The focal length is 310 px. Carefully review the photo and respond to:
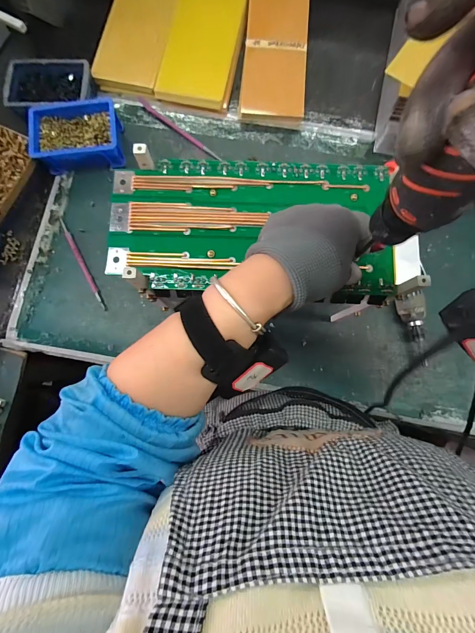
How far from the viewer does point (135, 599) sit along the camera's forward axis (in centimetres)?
14.8

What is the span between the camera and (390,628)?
0.136 meters

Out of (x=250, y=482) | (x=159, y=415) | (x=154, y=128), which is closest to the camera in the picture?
(x=250, y=482)

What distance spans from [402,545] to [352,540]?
0.082ft

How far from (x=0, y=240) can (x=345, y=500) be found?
635 millimetres

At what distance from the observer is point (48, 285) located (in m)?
0.530

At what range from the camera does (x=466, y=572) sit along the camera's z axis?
5.56 inches

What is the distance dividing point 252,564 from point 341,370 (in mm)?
398

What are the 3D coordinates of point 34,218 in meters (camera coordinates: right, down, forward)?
(-0.368, -0.177, 0.553)

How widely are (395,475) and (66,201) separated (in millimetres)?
634

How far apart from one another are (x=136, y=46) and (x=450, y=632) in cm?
88.5

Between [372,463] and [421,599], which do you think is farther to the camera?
[372,463]

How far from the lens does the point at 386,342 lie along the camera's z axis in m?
0.519

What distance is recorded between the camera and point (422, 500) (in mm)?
176

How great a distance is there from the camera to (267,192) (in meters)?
0.318

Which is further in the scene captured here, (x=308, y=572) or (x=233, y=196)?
(x=233, y=196)

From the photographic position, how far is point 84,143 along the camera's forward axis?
0.544 meters

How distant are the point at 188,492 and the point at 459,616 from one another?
14.5cm

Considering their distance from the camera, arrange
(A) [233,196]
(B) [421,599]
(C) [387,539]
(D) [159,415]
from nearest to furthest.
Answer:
(B) [421,599]
(C) [387,539]
(D) [159,415]
(A) [233,196]

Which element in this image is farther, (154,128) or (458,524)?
(154,128)

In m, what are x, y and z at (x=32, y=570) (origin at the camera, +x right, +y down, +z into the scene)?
(-0.109, 0.135, 0.162)

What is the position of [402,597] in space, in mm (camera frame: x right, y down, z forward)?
(78, 133, 145)

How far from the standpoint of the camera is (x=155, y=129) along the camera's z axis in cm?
57.4
